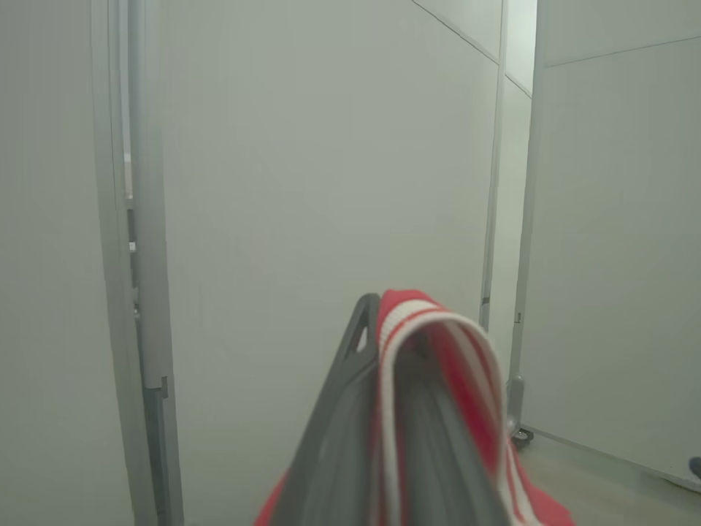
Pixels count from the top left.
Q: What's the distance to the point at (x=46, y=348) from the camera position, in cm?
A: Approximately 42.9 centimeters.
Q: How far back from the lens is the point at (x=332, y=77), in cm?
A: Approximately 68.2 centimeters.
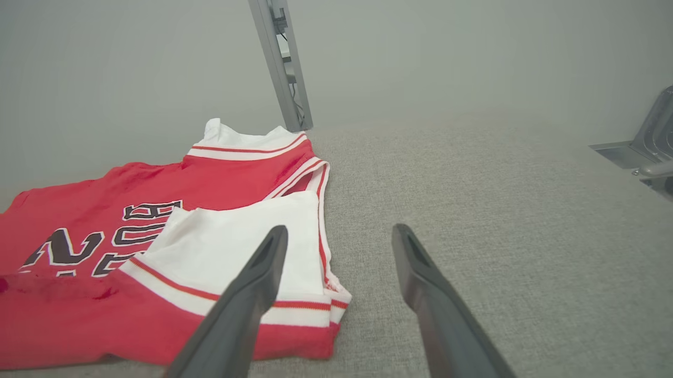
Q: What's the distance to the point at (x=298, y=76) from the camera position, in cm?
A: Approximately 58.7 centimeters.
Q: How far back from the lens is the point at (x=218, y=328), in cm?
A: Approximately 6.1 centimeters.
